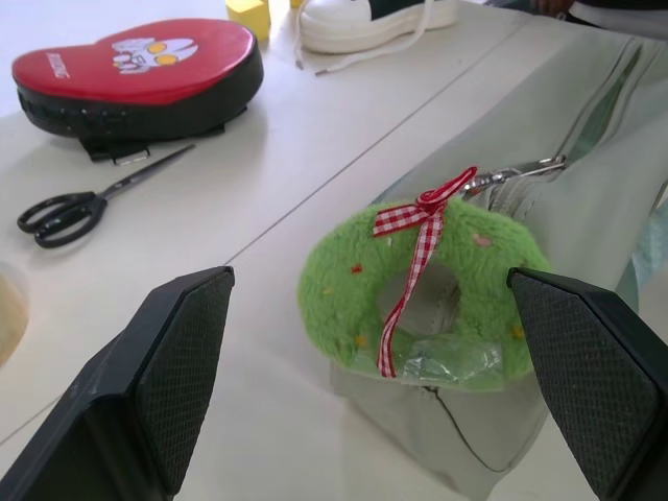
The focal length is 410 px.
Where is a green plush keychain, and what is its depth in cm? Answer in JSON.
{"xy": [439, 237], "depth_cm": 12.0}
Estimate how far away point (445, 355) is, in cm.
12.9
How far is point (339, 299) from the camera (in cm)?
13.1
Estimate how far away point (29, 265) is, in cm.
32.2
